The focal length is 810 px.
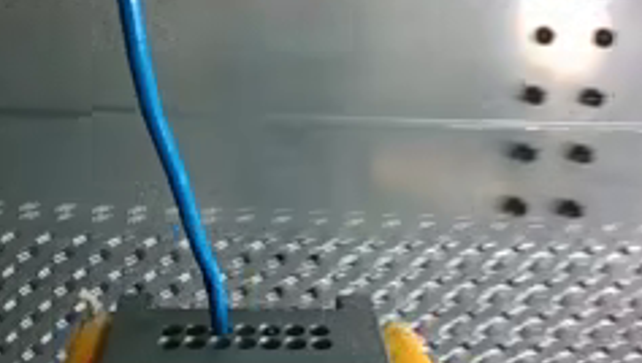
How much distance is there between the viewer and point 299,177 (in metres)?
0.443

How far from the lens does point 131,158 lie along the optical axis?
43.1cm

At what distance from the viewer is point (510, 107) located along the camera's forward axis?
444mm

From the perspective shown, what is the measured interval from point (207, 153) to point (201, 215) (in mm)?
35

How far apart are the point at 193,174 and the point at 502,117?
0.166 m

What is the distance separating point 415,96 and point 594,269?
0.144 meters

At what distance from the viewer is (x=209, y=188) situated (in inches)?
17.30

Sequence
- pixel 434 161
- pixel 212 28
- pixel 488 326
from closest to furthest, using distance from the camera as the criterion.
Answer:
1. pixel 212 28
2. pixel 434 161
3. pixel 488 326

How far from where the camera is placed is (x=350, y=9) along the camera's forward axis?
422mm

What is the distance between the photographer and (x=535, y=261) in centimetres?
46.9

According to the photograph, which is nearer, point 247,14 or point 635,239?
point 247,14

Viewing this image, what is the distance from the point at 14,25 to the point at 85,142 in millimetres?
68

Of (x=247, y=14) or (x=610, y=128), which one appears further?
(x=610, y=128)

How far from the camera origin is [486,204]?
1.498 feet

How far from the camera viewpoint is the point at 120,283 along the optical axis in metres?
0.449

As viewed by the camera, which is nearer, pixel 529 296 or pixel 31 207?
pixel 31 207

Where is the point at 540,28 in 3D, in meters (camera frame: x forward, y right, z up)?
(0.435, 0.110, 0.077)

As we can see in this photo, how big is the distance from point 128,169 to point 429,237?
16.9 centimetres

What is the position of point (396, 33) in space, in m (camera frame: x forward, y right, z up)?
(0.428, 0.038, 0.075)

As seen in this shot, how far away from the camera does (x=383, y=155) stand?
44.4cm

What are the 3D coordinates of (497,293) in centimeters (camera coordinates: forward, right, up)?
(47.2, 9.9, -6.4)

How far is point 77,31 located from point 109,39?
1.7 centimetres

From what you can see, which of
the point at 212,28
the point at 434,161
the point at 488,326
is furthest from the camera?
the point at 488,326
